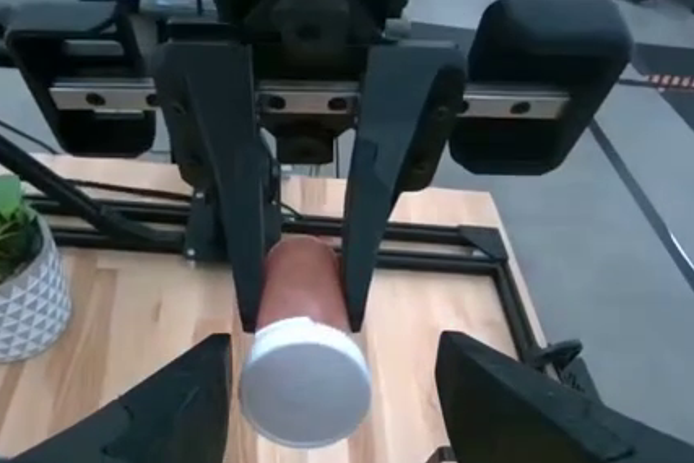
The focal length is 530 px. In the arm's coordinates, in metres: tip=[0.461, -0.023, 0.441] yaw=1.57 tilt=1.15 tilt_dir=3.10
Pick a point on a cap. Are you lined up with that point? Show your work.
Cap: pixel (304, 387)
Spot straight below the gripper: (340, 356)
Error right in the image ≈ -0.007 m
Error up in the image ≈ -0.005 m
Image right, in the arm's axes = (cos(yaw), sin(yaw)) = (cos(1.57), sin(1.57)) = (0.001, 1.000)
Image up, in the arm's axes = (-sin(yaw), cos(yaw)) = (-1.000, 0.001)
Move = error right × image right + error up × image up = -0.007 × (0.001, 1.000) + (-0.005) × (-1.000, 0.001) = (0.005, -0.007) m
Goal = tip + move = (0.461, -0.023) + (0.005, -0.007) = (0.466, -0.030) m
Length of the move = √(0.005² + (-0.007)²) = 0.009 m
Lined up (within 0.02 m)? 0.009 < 0.02, so yes
